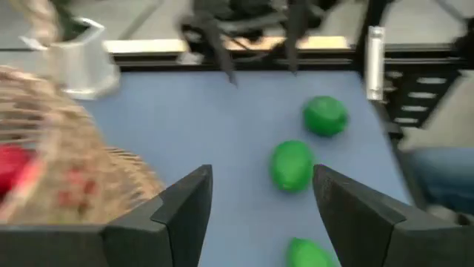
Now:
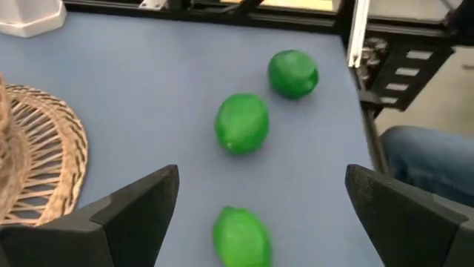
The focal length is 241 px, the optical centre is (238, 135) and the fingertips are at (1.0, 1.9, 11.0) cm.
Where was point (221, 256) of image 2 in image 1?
out of view
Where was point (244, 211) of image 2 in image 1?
[307, 241]
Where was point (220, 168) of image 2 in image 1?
[278, 204]
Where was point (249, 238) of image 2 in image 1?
[316, 263]
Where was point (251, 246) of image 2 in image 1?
out of view
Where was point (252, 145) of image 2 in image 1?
[303, 184]
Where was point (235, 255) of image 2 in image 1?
out of view
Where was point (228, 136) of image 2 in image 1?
[284, 179]
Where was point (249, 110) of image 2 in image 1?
[298, 156]
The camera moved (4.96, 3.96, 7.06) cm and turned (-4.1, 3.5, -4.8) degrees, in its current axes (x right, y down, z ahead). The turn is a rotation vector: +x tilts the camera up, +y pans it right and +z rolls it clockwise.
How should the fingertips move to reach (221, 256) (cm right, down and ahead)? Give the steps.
Same point in image 1: out of view, so can't triangulate
Depth by eye ≈ 20.8 cm
Right of the camera = (x − centre x) × depth / focal length = (221 − 238) × 20.8 / 241 = -1.5 cm
Down from the camera = (y − centre y) × depth / focal length = (256 − 135) × 20.8 / 241 = 10.4 cm
Offset = (right, down, depth) − fingertips = (-1.5, 10.4, 20.8) − (1.0, 1.9, 11.0) = (-2.5, 8.5, 9.8) cm
Between the fingers? no
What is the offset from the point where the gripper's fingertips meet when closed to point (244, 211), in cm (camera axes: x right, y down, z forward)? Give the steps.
Same point in image 1: (307, 241)
Lens distortion: small
Corrected for the turn = (307, 241) rotated by (4.1, -3.5, 4.8) degrees = (282, 224)
Disparity in x = 282 − 244 = 38 px
Pixels from centre = 282 − 238 = 44 px
Depth = (focal length × move right − pixels from centre × move ahead) / disparity = (241 × 4.96 − 44 × 7.06) / 38 = (1195.36 − 310.64) / 38 = 884.72 / 38 = 23.3 cm
Right of the camera = (x − centre x) × depth / focal length = (244 − 238) × 23.3 / 241 = 0.6 cm
Down from the camera = (y − centre y) × depth / focal length = (211 − 135) × 23.3 / 241 = 7.3 cm
Offset = (right, down, depth) − fingertips = (0.6, 7.3, 23.3) − (1.0, 1.9, 11.0) = (-0.4, 5.4, 12.3) cm
Between the fingers? no
